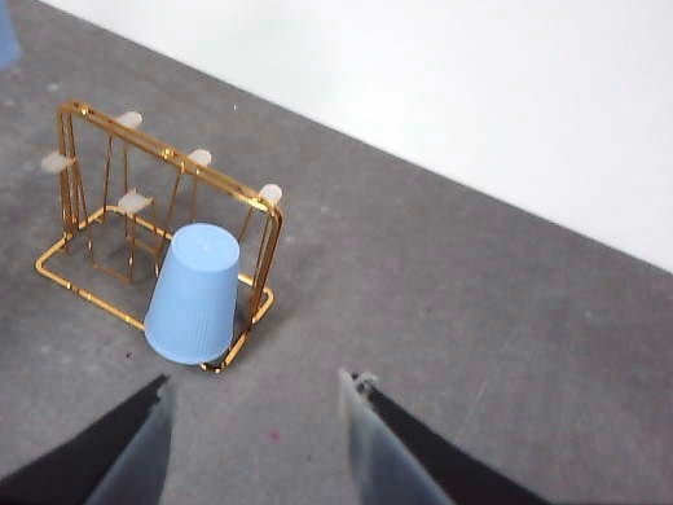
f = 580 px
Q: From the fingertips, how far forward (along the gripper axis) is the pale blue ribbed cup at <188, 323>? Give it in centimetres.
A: 32.6
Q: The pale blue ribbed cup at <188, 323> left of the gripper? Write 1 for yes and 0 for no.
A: 1
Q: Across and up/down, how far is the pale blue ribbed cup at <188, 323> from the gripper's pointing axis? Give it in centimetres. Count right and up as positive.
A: (-6.7, -14.1)
